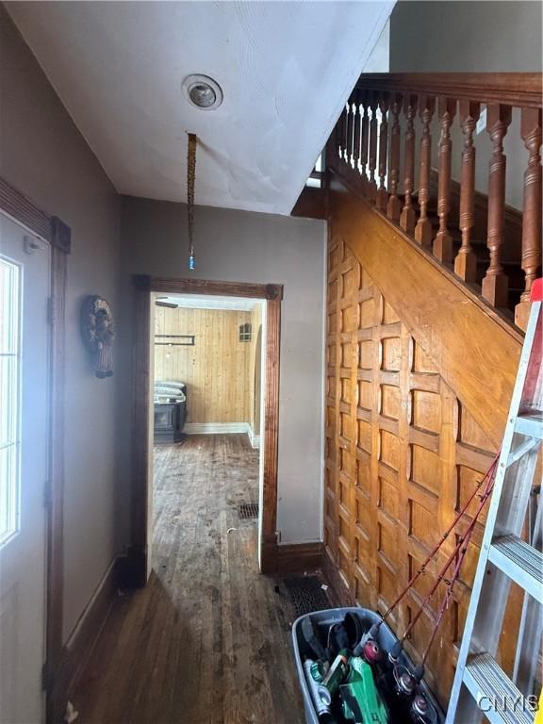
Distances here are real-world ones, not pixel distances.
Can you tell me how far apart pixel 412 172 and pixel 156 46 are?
107cm

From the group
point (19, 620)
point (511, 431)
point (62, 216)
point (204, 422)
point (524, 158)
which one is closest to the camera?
point (511, 431)

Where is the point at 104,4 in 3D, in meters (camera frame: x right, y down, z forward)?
(-0.51, -1.09, 0.91)

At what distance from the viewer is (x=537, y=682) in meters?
0.73

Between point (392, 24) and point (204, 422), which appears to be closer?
point (392, 24)

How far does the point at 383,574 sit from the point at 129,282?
88.9 inches

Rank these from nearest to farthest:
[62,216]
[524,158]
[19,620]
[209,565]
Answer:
[19,620], [62,216], [524,158], [209,565]

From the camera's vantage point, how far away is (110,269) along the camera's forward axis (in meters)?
1.89

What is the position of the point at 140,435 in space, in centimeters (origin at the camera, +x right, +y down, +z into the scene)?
(-90, 50, 205)

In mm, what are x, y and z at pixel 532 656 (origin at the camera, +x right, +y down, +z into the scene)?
(649, 733, 743)

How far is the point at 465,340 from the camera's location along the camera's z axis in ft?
3.27

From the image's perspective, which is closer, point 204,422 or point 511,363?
point 511,363

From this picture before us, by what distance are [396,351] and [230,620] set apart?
1849 mm

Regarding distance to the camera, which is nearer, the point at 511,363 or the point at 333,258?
the point at 511,363

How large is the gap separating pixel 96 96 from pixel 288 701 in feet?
9.17

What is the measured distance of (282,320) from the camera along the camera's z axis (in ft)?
7.29

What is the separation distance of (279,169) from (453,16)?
70.5 inches

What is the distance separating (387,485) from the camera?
143cm

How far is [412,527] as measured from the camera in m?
1.26

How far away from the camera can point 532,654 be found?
74 centimetres

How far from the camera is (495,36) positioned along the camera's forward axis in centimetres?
171

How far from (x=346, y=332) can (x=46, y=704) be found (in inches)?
85.9

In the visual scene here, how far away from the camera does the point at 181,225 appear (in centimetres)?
209
